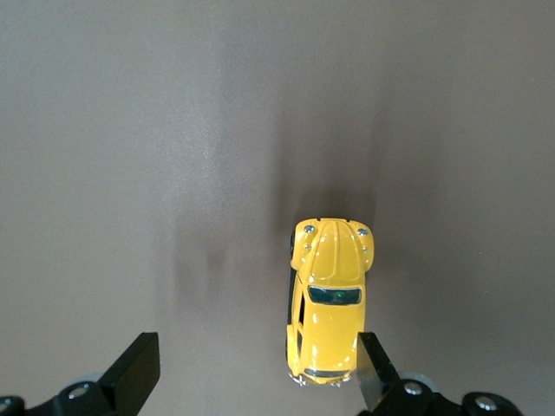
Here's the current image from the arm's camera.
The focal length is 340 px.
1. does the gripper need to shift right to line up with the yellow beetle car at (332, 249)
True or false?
true
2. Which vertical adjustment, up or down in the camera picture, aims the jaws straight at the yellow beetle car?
up
